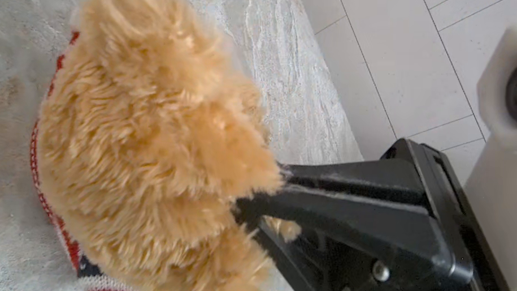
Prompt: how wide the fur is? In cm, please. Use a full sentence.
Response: The fur is roughly 9.2 centimetres across.

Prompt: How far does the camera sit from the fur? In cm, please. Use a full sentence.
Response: Seen from the camera, the fur lies at a depth of 13.8 centimetres.

